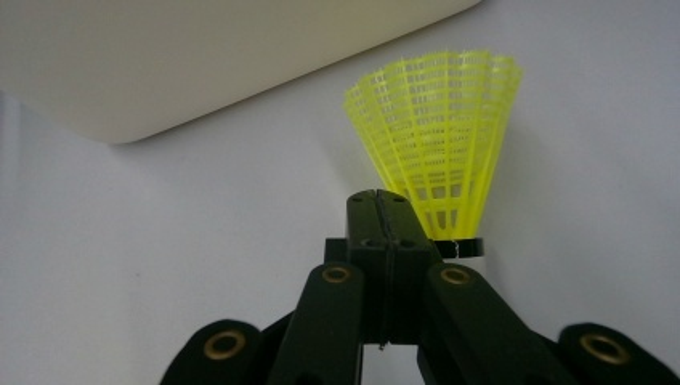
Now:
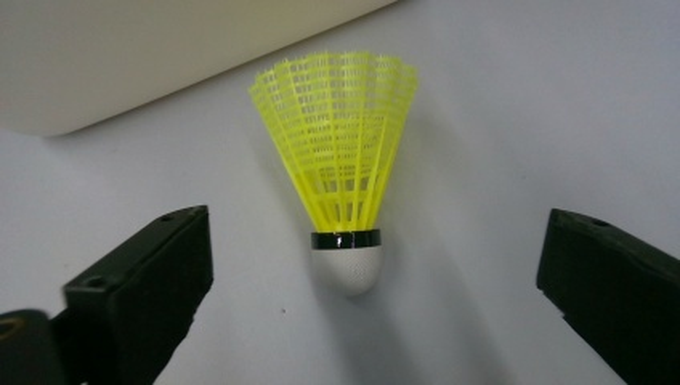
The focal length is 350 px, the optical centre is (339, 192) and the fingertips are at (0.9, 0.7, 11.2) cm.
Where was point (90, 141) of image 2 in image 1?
[157, 150]
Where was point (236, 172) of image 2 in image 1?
[315, 181]
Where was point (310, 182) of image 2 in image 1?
[412, 188]
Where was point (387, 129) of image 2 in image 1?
[497, 131]
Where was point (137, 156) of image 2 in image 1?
[207, 164]
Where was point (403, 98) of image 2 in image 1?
[508, 100]
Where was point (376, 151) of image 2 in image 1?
[486, 154]
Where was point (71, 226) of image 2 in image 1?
[142, 235]
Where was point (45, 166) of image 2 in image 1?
[112, 173]
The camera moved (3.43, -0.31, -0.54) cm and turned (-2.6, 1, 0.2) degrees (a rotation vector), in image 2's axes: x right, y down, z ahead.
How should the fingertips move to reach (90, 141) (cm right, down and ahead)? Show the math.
Same point in image 1: (157, 150)
Lens distortion: small
Without the rotation = (157, 150) rotated by (2.6, -1, -0.2) degrees = (148, 134)
Shift in x = 148 − 90 = 58 px
Pixels from centre = 148 − 339 = -191 px
Depth = (focal length × move right − pixels from centre × move ahead) / shift = (350 × 3.43 − (-191) × (-0.54)) / 58 = (1200.5 − 103.14) / 58 = 1097.36 / 58 = 18.9 cm
Right of the camera ≈ -13.6 cm
Down from the camera ≈ -2.8 cm
From the fingertips = (right, down, depth) − fingertips = (-13.6, -2.8, 18.9) − (0.9, 0.7, 11.2) = (-14.5, -3.5, 7.7) cm
Between the fingers? no
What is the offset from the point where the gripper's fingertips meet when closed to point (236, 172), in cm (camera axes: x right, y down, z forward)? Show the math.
Same point in image 1: (315, 181)
Lens distortion: small
Without the rotation = (315, 181) rotated by (2.6, -1, -0.2) degrees = (309, 165)
Shift in x = 309 − 236 = 73 px
Pixels from centre = 309 − 339 = -30 px
Depth = (focal length × move right − pixels from centre × move ahead) / shift = (350 × 3.43 − (-30) × (-0.54)) / 73 = (1200.5 − 16.2) / 73 = 1184.3 / 73 = 16.2 cm
Right of the camera = (x − centre x) × depth / focal length = (236 − 339) × 16.2 / 350 = -4.8 cm
Down from the camera = (y − centre y) × depth / focal length = (172 − 192) × 16.2 / 350 = -0.9 cm
From the fingertips = (right, down, depth) − fingertips = (-4.8, -0.9, 16.2) − (0.9, 0.7, 11.2) = (-5.7, -1.6, 5.0) cm
Between the fingers? no
